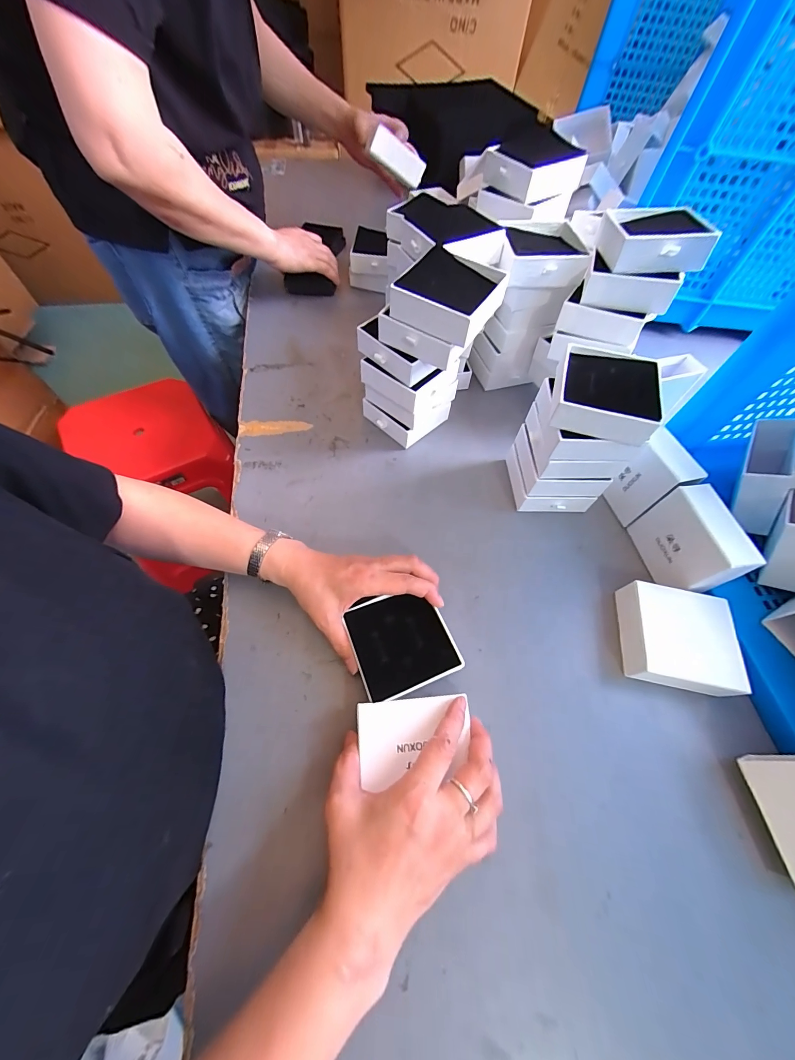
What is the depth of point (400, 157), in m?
0.541
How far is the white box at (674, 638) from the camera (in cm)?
35.3
